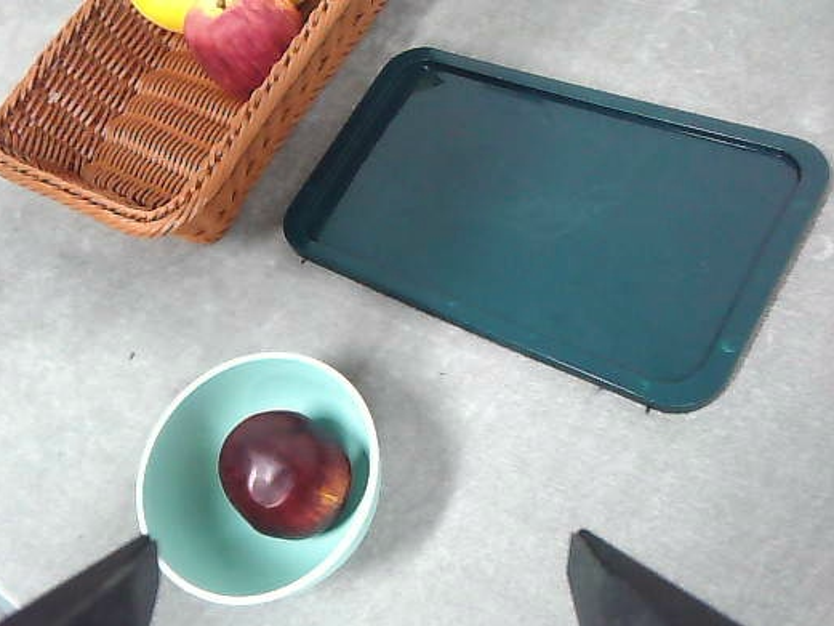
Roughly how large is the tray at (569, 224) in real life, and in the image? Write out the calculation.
Actual size ≈ 27.0 cm
Opposite edges: (352, 114), (774, 295)
Size in pixels = √((774 − 352)² + (295 − 114)²) = 459 px
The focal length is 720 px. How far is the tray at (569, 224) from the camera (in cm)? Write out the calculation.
Depth = focal length × actual size ÷ size in pixels = 720 × 27.0 ÷ 459 = 42.4 cm
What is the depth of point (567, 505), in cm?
34.4
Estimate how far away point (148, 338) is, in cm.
45.4
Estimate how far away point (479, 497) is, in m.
0.357
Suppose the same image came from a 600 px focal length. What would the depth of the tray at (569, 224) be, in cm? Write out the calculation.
Depth = focal length × actual size ÷ size in pixels = 600 × 27.0 ÷ 459 = 35.3 cm
